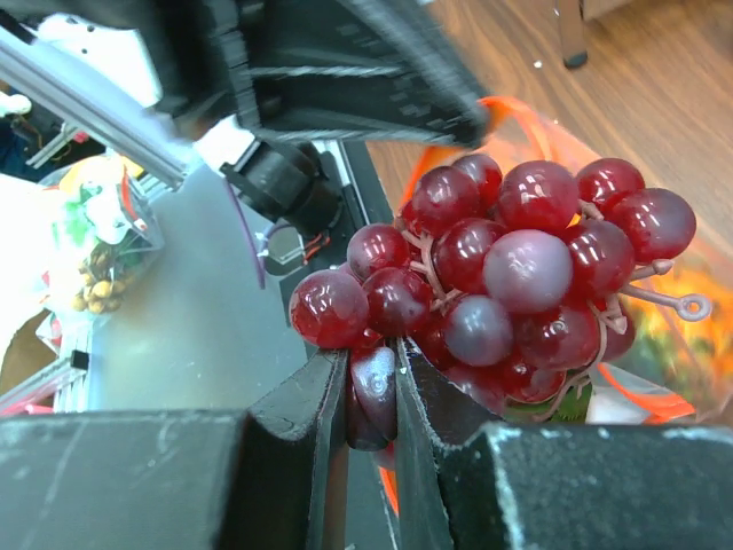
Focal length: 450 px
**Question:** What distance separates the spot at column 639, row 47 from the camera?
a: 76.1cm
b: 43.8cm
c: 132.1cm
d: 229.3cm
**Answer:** b

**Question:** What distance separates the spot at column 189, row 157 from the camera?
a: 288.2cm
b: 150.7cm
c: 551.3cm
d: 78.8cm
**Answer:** d

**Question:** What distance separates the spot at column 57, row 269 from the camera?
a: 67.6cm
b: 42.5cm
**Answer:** a

